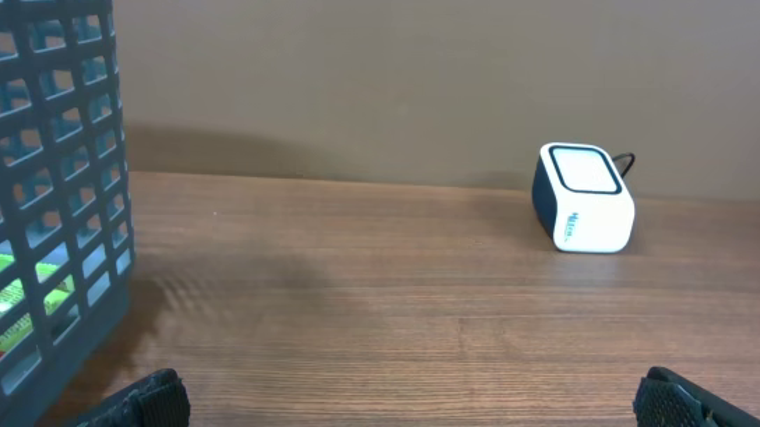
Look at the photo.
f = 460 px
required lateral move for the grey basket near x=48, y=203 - left
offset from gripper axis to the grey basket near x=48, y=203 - left 20.2 cm / down 2.2 cm
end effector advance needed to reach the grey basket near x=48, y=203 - 15.9 cm
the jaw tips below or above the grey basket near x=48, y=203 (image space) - below
